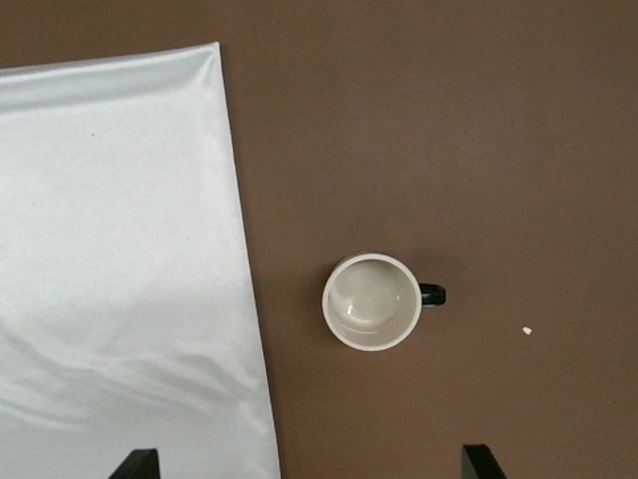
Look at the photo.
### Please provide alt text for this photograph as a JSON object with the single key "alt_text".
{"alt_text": "Overhead view of an empty mug with a dark handle on a brown surface, beside a shiny pale cloth."}

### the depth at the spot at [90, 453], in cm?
58.8 centimetres.

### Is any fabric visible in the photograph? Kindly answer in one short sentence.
Yes, fabric is visible on the left side of the photograph.

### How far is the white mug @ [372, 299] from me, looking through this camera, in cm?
Looks like 56.6 centimetres.

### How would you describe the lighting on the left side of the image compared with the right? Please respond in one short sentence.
The left side appears considerably brighter, as the pale, glossy material there reflects the light.

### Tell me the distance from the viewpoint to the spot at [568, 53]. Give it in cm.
Looks like 55.1 centimetres.

